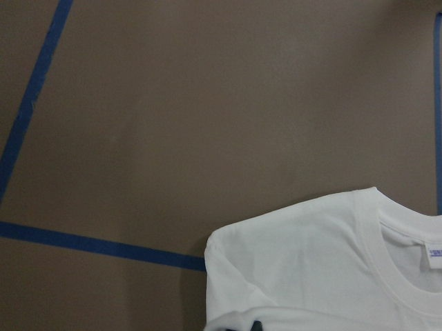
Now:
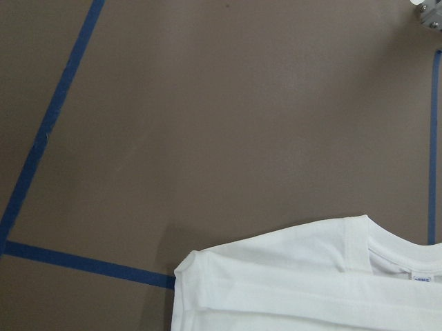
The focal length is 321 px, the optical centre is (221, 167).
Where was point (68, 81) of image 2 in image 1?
[53, 45]
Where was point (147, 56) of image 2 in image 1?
[141, 19]
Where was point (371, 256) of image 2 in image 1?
[382, 230]
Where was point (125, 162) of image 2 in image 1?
[121, 134]
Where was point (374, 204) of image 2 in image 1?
[384, 176]
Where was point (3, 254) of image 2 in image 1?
out of view
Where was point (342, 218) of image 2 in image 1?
[353, 191]
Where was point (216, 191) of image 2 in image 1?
[221, 164]
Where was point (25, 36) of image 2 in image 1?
out of view
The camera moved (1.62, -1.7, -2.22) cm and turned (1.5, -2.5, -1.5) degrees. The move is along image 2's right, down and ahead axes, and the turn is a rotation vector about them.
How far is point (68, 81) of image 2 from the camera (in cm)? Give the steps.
Same point in image 1: (53, 45)
Lens distortion: small
Without the rotation = (53, 45) rotated by (-1.5, 2.5, 1.5) degrees = (75, 53)
Parallax in y = 53 − 81 = -28 px
Pixels from centre = 53 − 167 = -114 px
Depth = (focal length × move down − pixels from centre × move ahead) / parallax = (321 × (-1.7) − (-114) × (-2.22)) / (-28) = (-545.7 − 253.08) / (-28) = -798.78 / (-28) = 28.5 cm
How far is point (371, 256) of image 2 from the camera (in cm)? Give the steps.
Same point in image 1: (382, 230)
Lens distortion: small
Without the rotation = (382, 230) rotated by (-1.5, 2.5, 1.5) degrees = (399, 245)
Parallax in x = 399 − 371 = 28 px
Pixels from centre = 399 − 221 = 178 px
Depth = (focal length × move right − pixels from centre × move ahead) / parallax = (321 × 1.62 − 178 × (-2.22)) / 28 = (520.02 − (-395.16)) / 28 = 915.18 / 28 = 32.7 cm
